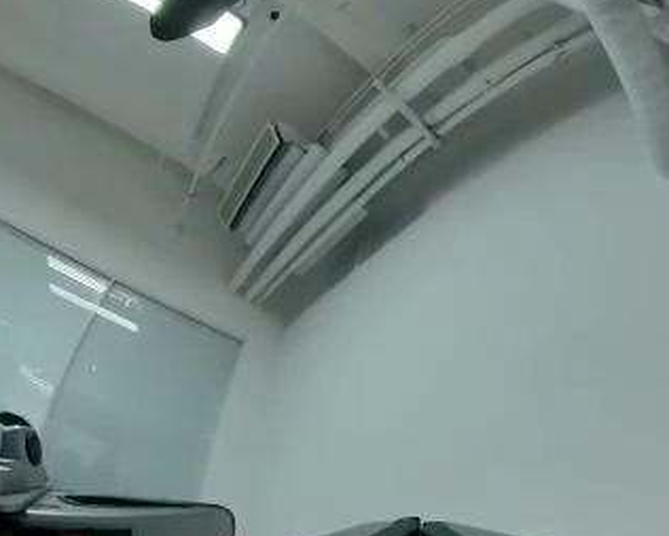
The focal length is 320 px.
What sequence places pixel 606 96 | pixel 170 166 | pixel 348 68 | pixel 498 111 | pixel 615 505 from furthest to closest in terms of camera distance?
pixel 170 166 → pixel 348 68 → pixel 498 111 → pixel 606 96 → pixel 615 505

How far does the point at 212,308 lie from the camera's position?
253.4cm

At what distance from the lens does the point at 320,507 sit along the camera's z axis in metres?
1.095

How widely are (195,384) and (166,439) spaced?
0.430 meters

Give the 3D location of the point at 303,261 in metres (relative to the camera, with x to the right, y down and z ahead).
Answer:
(-0.210, -0.045, 2.284)

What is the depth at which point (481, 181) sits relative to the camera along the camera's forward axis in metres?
1.430

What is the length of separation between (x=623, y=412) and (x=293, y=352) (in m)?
2.087

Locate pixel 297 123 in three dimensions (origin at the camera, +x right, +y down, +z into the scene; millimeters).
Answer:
(-282, -1014, 2342)

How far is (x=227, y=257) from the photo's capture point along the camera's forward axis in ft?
9.271

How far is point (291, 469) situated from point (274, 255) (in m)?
1.455

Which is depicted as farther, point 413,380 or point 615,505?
point 413,380

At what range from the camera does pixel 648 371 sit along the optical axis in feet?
1.407

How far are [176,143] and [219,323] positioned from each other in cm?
153.4

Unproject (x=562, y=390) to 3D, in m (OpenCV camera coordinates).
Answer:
(0.525, 0.266, 0.579)

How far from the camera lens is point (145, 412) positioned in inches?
76.52

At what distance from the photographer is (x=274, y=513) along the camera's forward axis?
1387mm

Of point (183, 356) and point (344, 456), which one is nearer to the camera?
point (344, 456)

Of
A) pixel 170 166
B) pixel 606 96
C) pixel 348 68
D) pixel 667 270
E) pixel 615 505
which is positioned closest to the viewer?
pixel 615 505

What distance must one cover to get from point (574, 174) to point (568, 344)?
0.671m

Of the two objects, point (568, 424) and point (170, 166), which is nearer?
point (568, 424)

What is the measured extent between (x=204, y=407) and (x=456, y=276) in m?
1.935

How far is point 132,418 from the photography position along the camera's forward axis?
188.9cm

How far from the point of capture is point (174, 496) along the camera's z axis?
5.631ft
